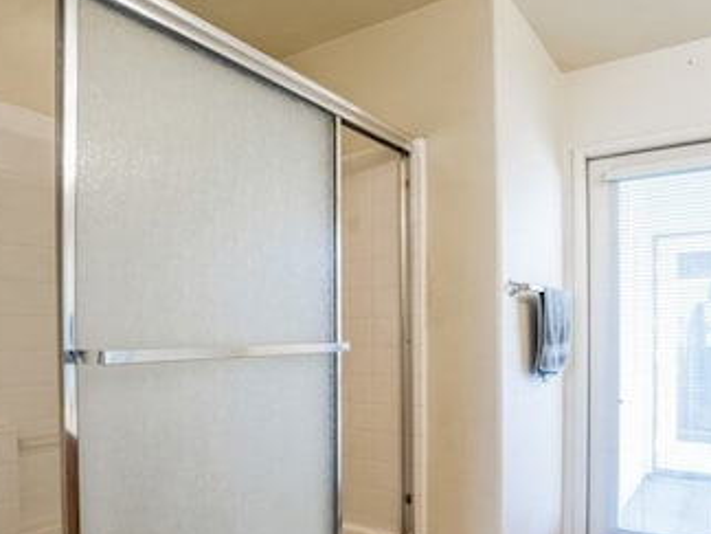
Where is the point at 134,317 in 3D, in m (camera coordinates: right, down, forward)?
(-0.47, 0.11, 1.20)

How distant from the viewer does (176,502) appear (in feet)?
4.11

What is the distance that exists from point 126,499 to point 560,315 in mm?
1751

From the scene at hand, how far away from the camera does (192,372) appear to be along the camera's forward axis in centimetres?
132

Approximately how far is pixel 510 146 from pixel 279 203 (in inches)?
38.0

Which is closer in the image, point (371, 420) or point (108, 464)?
point (108, 464)

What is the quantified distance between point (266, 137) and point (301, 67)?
1116mm

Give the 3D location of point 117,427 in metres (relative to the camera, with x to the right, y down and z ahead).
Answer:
(-0.49, 0.34, 1.15)

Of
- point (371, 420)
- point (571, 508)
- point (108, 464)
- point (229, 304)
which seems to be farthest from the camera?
point (571, 508)

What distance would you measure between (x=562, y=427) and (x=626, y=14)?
1744 mm

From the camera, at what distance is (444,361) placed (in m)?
2.09

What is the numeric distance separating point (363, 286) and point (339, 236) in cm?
49

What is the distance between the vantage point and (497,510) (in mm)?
1924

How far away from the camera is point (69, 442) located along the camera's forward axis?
1049 mm

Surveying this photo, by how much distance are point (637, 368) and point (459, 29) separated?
1.65m

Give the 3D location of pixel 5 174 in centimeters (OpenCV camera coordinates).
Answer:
(-116, -29, 192)

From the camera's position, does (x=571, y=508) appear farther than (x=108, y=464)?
Yes

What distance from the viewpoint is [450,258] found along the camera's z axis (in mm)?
2111

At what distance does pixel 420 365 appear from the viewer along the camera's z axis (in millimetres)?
2107

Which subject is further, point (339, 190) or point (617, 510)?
point (617, 510)

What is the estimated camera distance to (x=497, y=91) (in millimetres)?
2071

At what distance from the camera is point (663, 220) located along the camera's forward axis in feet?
8.45

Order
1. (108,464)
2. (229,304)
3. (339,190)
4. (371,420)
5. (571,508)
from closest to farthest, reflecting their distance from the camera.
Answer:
(108,464), (229,304), (339,190), (371,420), (571,508)
